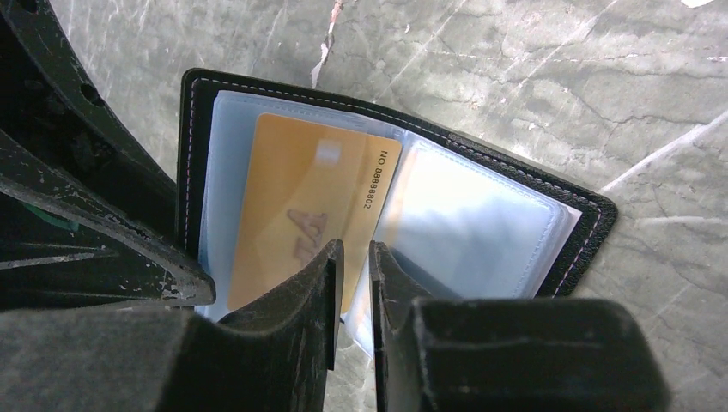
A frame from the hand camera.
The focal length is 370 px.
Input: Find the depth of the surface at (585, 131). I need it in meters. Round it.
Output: It's about 0.11 meters away.
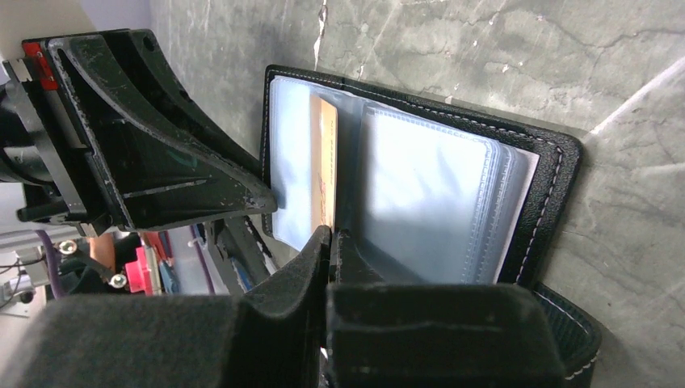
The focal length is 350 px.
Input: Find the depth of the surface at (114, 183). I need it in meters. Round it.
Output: It's about 0.18 meters away.
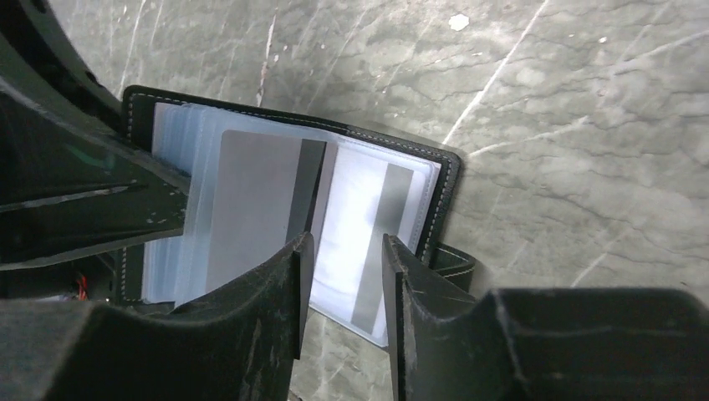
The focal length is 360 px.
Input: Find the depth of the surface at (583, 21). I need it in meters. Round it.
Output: It's about 0.13 meters away.
